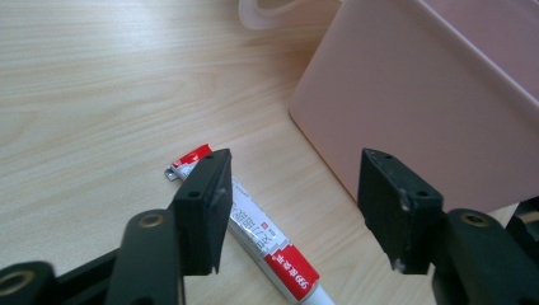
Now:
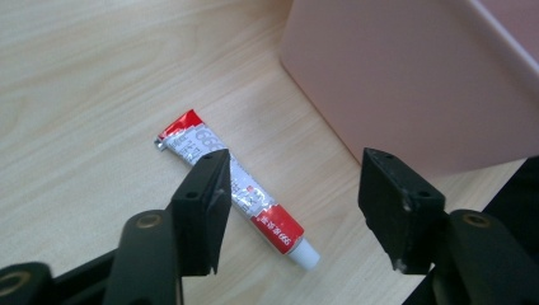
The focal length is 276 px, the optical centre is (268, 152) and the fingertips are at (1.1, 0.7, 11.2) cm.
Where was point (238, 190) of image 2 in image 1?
[253, 226]
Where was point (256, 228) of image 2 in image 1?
[268, 270]
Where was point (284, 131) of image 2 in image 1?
[292, 176]
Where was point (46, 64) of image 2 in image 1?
[65, 85]
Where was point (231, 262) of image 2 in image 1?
out of view
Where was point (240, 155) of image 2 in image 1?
[253, 193]
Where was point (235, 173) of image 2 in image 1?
[250, 208]
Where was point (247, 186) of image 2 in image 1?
[261, 222]
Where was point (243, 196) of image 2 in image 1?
[258, 232]
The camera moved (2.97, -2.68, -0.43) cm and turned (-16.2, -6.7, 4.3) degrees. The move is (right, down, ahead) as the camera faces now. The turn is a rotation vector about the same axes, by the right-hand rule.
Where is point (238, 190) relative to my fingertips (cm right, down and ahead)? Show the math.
In image 1: (253, 226)
Lens distortion: small
With the camera's turn undone = (253, 226) rotated by (16.2, 6.7, -4.3) degrees = (288, 146)
Parallax in x = 288 - 238 = 50 px
Pixels from centre = 288 - 268 = 20 px
Depth = (focal length · move right - pixels from centre · move ahead) / parallax = (276 · 2.97 - 20 · (-0.43)) / 50 = (819.72 - (-8.6)) / 50 = 828.32 / 50 = 16.6 cm
Right of the camera = (x - centre x) · depth / focal length = (238 - 268) · 16.6 / 276 = -1.8 cm
Down from the camera = (y - centre y) · depth / focal length = (190 - 152) · 16.6 / 276 = 2.3 cm
From the fingertips = (right, down, depth) - fingertips = (-1.8, 2.3, 16.6) - (1.1, 0.7, 11.2) = (-2.9, 1.6, 5.4) cm
Would closing now pinch that exact spot? no
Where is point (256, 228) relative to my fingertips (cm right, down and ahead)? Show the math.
In image 1: (268, 270)
Lens distortion: small
With the camera's turn undone = (268, 270) rotated by (16.2, 6.7, -4.3) degrees = (305, 185)
Parallax in x = 305 - 256 = 49 px
Pixels from centre = 305 - 268 = 37 px
Depth = (focal length · move right - pixels from centre · move ahead) / parallax = (276 · 2.97 - 37 · (-0.43)) / 49 = (819.72 - (-15.91)) / 49 = 835.63 / 49 = 17.1 cm
Right of the camera = (x - centre x) · depth / focal length = (256 - 268) · 17.1 / 276 = -0.7 cm
Down from the camera = (y - centre y) · depth / focal length = (228 - 152) · 17.1 / 276 = 4.7 cm
From the fingertips = (right, down, depth) - fingertips = (-0.7, 4.7, 17.1) - (1.1, 0.7, 11.2) = (-1.8, 4.0, 5.9) cm
Would closing now pinch that exact spot? no
